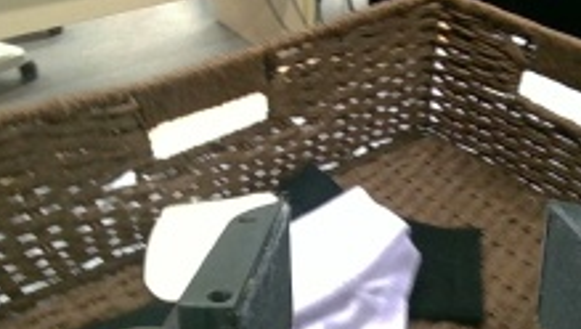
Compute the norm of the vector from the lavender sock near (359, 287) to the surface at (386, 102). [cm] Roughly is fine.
18
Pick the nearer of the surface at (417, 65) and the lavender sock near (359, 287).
lavender sock near (359, 287)
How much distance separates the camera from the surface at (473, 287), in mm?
319
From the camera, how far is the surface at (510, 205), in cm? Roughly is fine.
39
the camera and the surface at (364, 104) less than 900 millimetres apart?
yes
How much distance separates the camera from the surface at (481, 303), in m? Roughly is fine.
0.31
